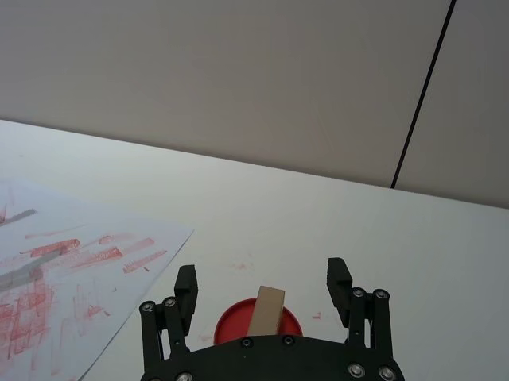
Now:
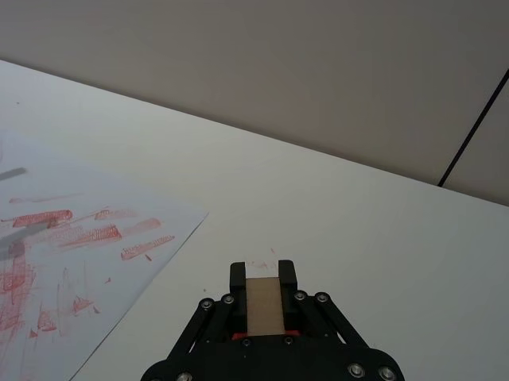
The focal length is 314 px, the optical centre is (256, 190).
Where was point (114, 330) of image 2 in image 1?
[123, 327]
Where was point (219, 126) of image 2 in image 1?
[199, 157]
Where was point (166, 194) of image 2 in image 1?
[157, 217]
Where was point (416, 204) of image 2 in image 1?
[371, 204]
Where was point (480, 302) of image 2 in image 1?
[423, 276]
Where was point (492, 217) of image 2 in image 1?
[435, 209]
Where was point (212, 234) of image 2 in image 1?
[198, 246]
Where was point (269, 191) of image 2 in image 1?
[244, 207]
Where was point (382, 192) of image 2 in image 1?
[341, 198]
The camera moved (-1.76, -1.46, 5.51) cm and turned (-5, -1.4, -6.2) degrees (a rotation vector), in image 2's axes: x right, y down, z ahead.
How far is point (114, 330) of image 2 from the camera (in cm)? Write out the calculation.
Match in image 1: (123, 327)
Lens distortion: small
Without the rotation = (123, 327) rotated by (5, 1.4, 6.2) degrees = (124, 280)
Shift in y = 280 - 330 = -50 px
Pixels from centre = 280 - 190 = 90 px
Depth = (focal length · move down - pixels from centre · move ahead) / shift = (314 · (-1.46) - 90 · 5.51) / (-50) = (-458.44 - 495.9) / (-50) = -954.34 / (-50) = 19.1 cm
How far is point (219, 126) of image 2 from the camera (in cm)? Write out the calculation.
Match in image 1: (199, 157)
Lens distortion: small
Without the rotation = (199, 157) rotated by (5, 1.4, 6.2) degrees = (212, 124)
Shift in x = 212 - 219 = -7 px, too small to triangulate
Estimated depth ≈ 39.1 cm
